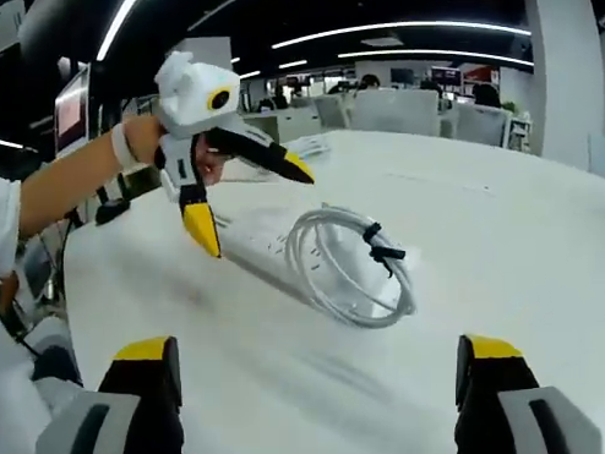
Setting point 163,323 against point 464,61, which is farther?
point 464,61

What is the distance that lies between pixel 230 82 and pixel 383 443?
0.309 metres

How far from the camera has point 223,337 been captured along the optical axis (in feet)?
0.613

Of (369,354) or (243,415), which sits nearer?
(243,415)

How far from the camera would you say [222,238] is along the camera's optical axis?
0.954 feet

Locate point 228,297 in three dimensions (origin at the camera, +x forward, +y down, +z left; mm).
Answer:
(228, 66, 69)

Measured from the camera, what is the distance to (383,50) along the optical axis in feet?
13.482

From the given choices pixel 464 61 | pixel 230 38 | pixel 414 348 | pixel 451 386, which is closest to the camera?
pixel 451 386

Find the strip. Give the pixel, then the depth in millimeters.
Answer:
(248, 238), 281 millimeters

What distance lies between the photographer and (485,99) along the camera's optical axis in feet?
4.903

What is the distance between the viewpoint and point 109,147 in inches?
9.99

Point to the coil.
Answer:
(349, 261)

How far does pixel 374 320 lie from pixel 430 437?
0.083m

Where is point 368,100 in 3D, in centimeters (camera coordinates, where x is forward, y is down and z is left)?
(123.3, -67.5, -34.0)

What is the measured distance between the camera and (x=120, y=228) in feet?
1.362

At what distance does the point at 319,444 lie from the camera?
106 mm

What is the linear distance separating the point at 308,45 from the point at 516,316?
5621 mm

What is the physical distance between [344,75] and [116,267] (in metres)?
5.431

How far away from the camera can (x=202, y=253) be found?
304 millimetres
